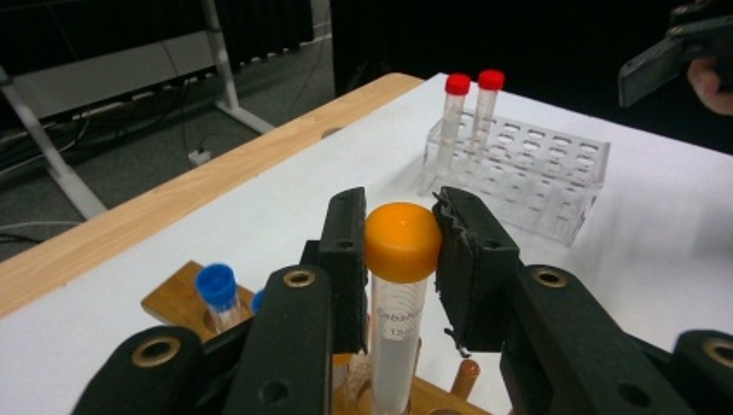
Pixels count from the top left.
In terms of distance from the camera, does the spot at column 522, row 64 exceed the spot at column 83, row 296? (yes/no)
Yes
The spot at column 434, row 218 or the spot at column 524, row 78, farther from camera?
The spot at column 524, row 78
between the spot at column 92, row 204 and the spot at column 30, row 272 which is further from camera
The spot at column 92, row 204
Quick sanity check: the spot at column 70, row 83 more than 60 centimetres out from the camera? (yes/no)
Yes
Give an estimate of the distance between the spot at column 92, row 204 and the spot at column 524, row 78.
145.3 centimetres
